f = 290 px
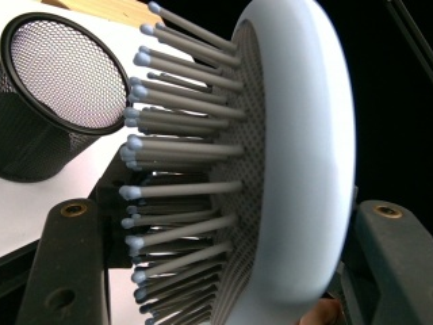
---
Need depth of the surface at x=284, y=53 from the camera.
~2.5 inches
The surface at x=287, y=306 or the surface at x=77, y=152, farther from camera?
The surface at x=77, y=152
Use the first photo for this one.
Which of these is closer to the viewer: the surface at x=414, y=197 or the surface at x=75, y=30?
The surface at x=75, y=30
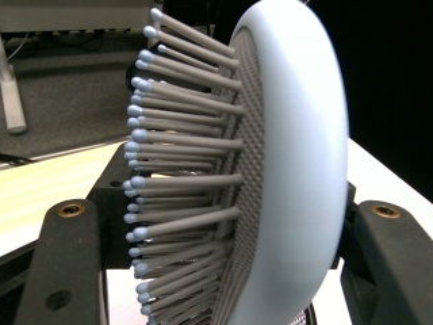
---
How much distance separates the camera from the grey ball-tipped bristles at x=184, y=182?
~3.0 inches
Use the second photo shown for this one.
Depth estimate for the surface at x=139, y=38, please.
~75.6 inches
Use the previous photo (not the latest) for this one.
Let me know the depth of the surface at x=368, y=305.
~2.8 inches
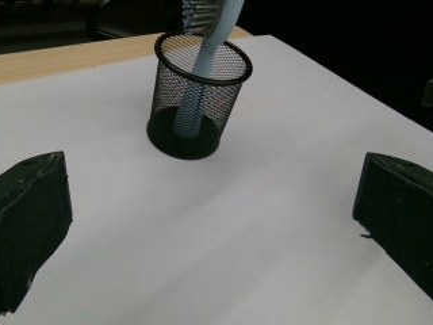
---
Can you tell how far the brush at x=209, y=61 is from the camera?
~10.4 inches
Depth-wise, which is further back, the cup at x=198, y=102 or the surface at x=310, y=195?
The surface at x=310, y=195
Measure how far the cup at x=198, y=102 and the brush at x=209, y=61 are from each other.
~1.6 inches
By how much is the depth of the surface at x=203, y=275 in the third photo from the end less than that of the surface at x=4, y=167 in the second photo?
36.4 inches
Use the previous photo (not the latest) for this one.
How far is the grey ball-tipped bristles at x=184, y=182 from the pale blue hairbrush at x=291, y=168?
~1.1 inches
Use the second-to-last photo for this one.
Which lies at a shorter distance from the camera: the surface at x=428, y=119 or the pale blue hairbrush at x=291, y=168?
The pale blue hairbrush at x=291, y=168
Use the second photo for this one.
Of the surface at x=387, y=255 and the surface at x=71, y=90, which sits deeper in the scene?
The surface at x=71, y=90
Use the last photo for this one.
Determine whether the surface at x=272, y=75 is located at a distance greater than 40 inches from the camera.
Nope
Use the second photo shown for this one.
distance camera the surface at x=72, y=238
~2.5 inches
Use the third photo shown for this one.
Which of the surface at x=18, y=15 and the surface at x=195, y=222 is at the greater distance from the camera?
The surface at x=18, y=15
